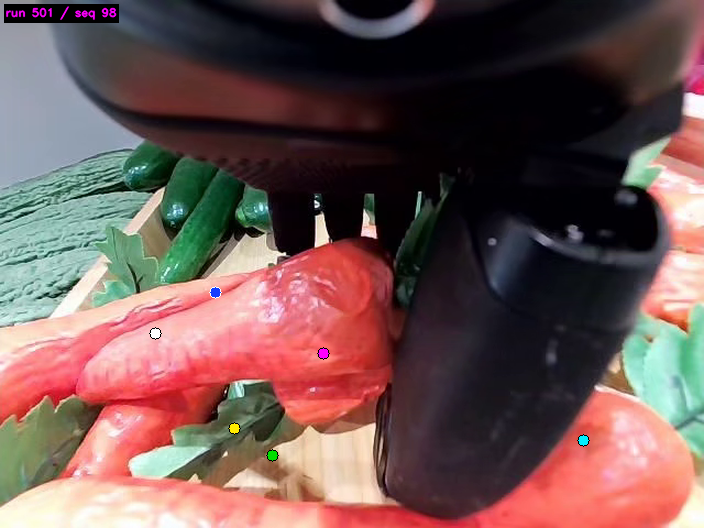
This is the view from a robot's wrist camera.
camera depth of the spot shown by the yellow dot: 11 centimetres
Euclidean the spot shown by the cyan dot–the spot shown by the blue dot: 10 centimetres
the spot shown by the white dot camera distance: 8 centimetres
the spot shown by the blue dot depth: 10 centimetres
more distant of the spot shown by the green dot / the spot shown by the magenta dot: The spot shown by the green dot
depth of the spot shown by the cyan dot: 8 centimetres
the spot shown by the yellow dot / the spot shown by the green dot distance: 4 centimetres
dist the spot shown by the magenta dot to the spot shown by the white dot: 5 centimetres
